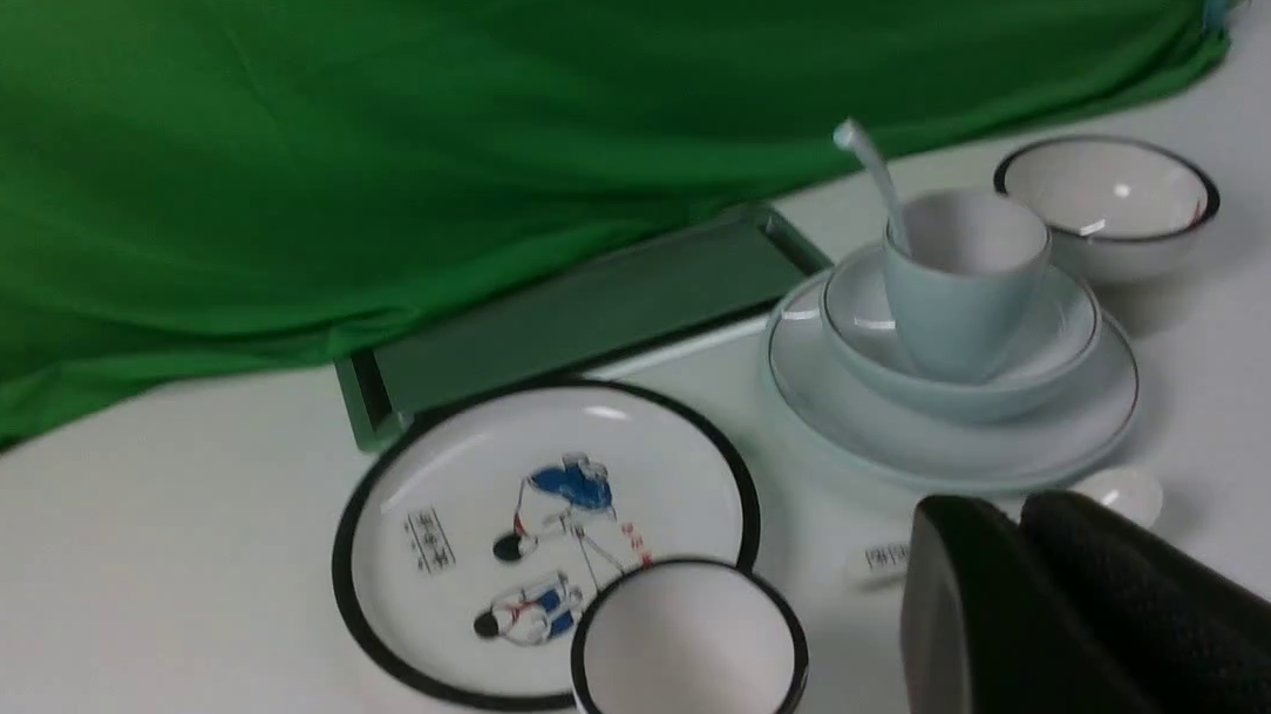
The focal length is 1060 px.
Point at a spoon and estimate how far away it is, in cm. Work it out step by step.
Pixel: (850, 137)
Edge pixels: (842, 123), (904, 227)
Size in pixels = sqrt((904 - 842)^2 + (227 - 123)^2) = 121 px
Actual size: about 5.8 cm
Depth = focal length * actual size / size in pixels = 1060 * 5.8 / 121 = 50.8 cm
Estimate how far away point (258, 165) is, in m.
0.57
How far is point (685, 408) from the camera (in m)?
0.51
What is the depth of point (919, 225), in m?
0.50
